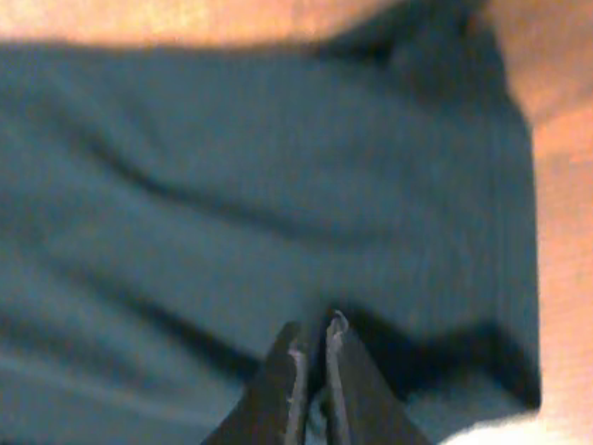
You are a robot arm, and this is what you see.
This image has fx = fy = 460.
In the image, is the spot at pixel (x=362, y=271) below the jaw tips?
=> No.
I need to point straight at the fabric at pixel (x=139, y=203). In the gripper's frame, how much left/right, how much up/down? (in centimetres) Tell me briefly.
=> Move 9.6 centimetres to the left and 3.9 centimetres down.
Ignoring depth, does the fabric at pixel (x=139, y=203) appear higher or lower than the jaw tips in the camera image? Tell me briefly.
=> In the camera image, the fabric at pixel (x=139, y=203) appears higher than the jaw tips.
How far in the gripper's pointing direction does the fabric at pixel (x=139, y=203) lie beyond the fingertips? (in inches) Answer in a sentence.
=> Counting only the direction the gripper points, the fabric at pixel (x=139, y=203) is ahead of the jaw tips by 5.9 inches.
